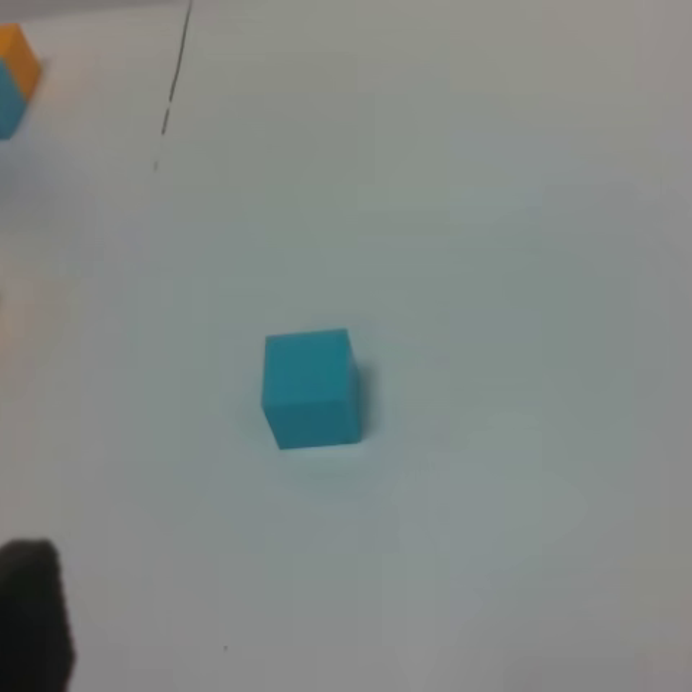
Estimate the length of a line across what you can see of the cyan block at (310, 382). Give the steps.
Actual size ≈ 5.5 cm
Edge pixels: (306, 331), (316, 448)
Size in the image = √((316 − 306)² + (448 − 331)²) = 117 px
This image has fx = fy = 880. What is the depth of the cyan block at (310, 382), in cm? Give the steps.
Distance from the camera = focal length × actual size ÷ size in the image = 880 × 5.5 ÷ 117 = 41.4 cm
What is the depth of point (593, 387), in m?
0.421
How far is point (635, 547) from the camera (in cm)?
36.8
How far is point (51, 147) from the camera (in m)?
0.581
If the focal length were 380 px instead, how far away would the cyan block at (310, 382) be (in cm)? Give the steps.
Distance from the camera = focal length × actual size ÷ size in the image = 380 × 5.5 ÷ 117 = 17.9 cm
